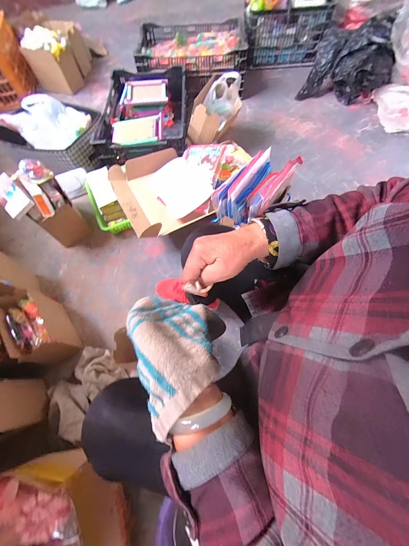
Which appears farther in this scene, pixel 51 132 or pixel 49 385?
pixel 51 132

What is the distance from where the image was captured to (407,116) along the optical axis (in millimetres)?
1197

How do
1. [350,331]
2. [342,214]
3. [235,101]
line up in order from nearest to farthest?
[350,331], [342,214], [235,101]

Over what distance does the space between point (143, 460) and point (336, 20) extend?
2217 millimetres

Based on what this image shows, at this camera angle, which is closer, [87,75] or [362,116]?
[362,116]

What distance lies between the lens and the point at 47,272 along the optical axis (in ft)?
3.153

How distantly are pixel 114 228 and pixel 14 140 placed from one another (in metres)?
0.697

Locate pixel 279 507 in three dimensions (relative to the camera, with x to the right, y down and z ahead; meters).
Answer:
(0.059, 0.183, 0.178)

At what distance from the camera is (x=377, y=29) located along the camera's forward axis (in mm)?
1120

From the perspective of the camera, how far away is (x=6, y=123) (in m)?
1.031

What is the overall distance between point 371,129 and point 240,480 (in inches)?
64.70

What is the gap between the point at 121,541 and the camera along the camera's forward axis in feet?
1.647

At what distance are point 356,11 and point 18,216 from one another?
2067 millimetres

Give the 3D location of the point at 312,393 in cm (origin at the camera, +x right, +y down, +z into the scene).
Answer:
(8.3, 9.3, 17.6)

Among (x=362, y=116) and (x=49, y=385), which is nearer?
(x=49, y=385)

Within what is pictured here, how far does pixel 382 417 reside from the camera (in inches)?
5.39

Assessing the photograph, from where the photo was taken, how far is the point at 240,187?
0.650 meters

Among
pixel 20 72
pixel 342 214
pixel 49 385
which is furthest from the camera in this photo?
pixel 20 72

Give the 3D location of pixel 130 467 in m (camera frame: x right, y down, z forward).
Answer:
(-0.100, 0.265, 0.310)

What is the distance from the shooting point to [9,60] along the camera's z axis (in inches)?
55.48

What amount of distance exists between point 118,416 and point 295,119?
1597mm

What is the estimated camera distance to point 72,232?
90.2cm

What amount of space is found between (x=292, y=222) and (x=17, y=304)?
0.818m
